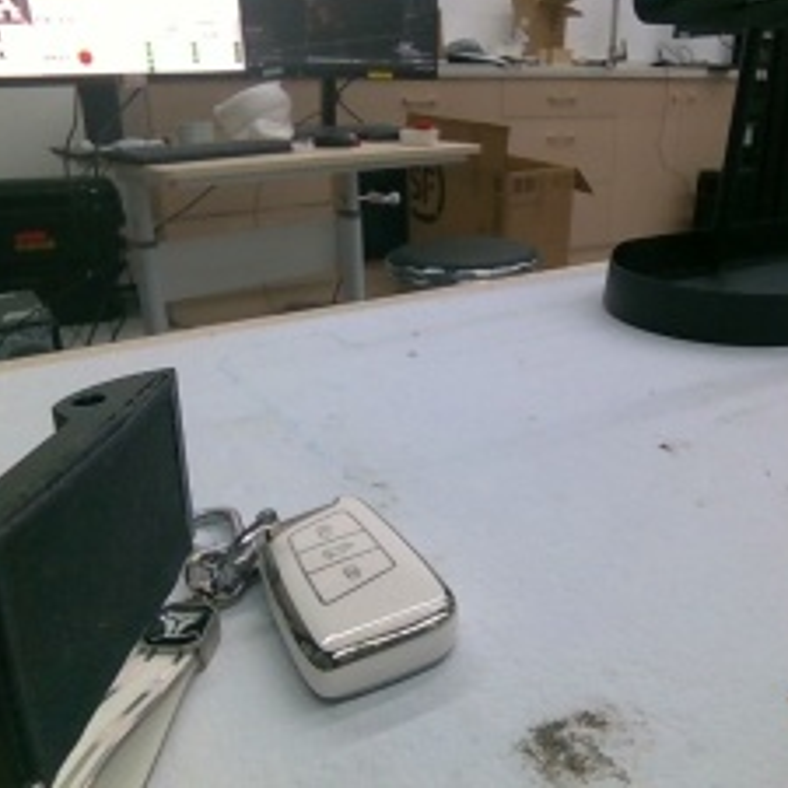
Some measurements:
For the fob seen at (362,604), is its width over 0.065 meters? no
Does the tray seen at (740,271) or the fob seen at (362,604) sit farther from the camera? the tray
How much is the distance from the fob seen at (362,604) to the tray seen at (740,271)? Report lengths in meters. 0.483 meters
